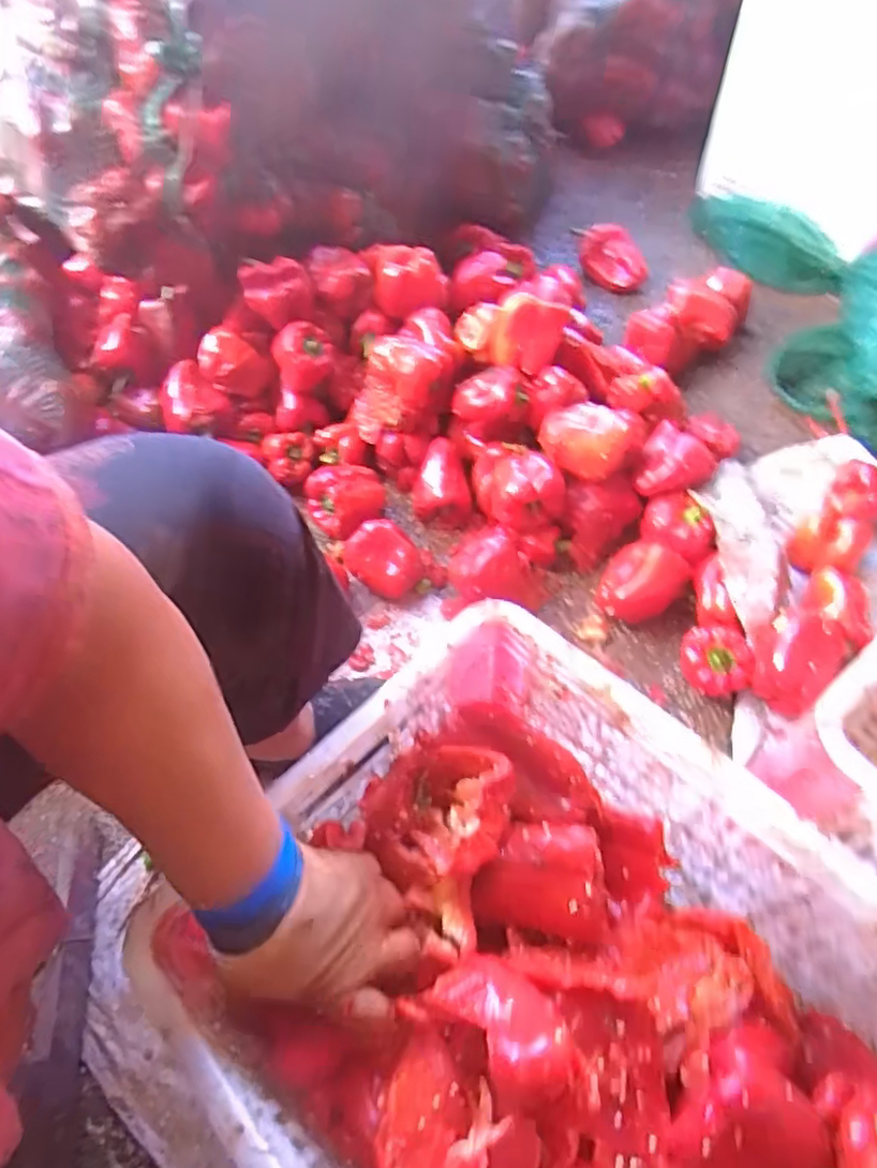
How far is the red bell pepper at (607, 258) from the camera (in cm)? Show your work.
Edge pixels: (578, 258), (645, 259)
Actual size ≈ 12.0 cm
Apparent size = √((645 - 578)² + (259 - 258)²) = 67 px
Focal length ≈ 670 px
Distance from the camera = focal length · actual size / apparent size = 670 · 12.0 / 67 = 120.0 cm
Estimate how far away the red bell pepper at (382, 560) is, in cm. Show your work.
Edge pixels: (354, 532), (414, 592)
Actual size ≈ 11.0 cm
Apparent size = √((414 - 354)² + (592 - 532)²) = 85 px
Distance from the camera = focal length · actual size / apparent size = 670 · 11.0 / 85 = 86.7 cm
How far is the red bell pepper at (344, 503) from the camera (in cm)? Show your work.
Edge pixels: (304, 503), (386, 503)
Actual size ≈ 10.9 cm
Apparent size = 386 - 304 = 82 px
Distance from the camera = focal length · actual size / apparent size = 670 · 10.9 / 82 = 89.1 cm
